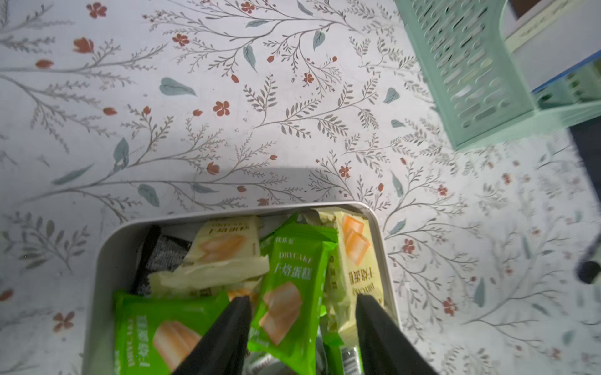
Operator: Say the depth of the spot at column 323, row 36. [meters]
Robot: 0.275 meters.
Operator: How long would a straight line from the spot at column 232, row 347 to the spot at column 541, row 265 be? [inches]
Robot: 16.4 inches.
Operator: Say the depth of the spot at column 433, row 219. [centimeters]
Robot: 25.3 centimeters.
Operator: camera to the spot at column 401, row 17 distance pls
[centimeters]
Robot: 33.0 centimeters.
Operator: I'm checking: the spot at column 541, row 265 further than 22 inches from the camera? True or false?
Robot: False.
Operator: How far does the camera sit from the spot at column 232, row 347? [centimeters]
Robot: 7.4 centimeters.
